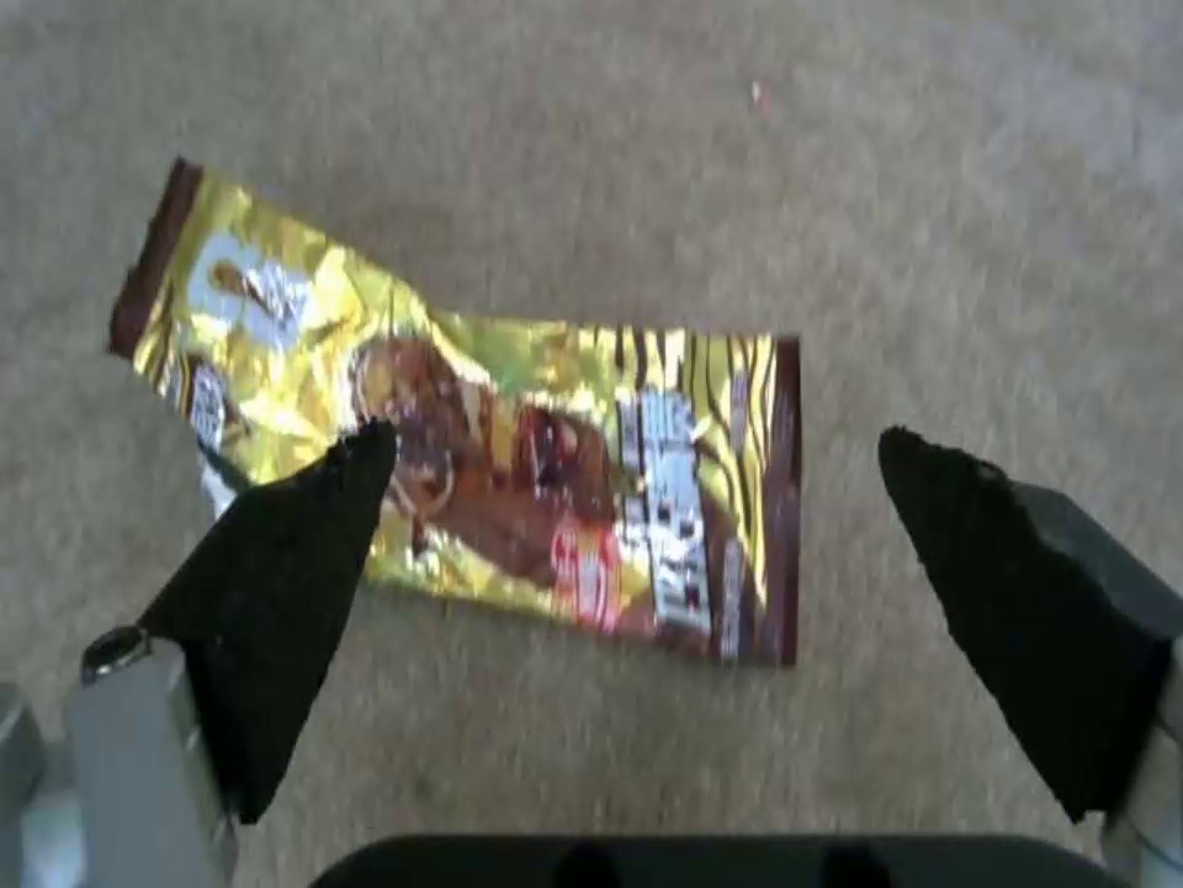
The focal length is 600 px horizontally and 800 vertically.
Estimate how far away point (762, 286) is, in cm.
24.4
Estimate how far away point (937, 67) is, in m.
0.319
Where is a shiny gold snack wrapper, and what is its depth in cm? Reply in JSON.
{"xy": [598, 479], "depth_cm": 19.2}
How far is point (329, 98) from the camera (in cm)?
27.1
